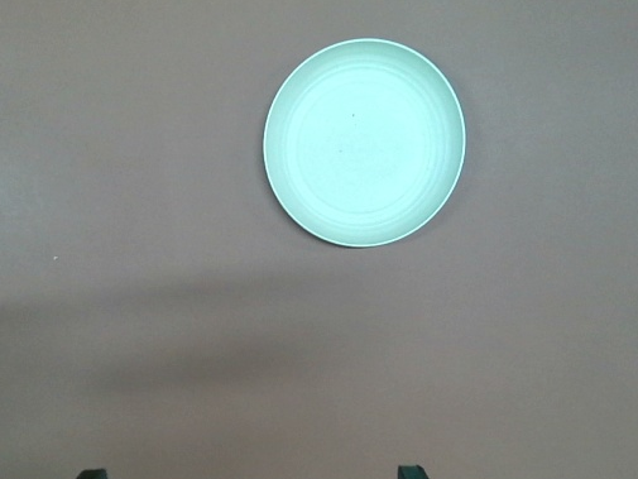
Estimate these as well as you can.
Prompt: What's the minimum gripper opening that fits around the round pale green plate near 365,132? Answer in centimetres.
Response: approx. 22.4 centimetres

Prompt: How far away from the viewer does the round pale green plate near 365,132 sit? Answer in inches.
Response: approx. 22.0 inches

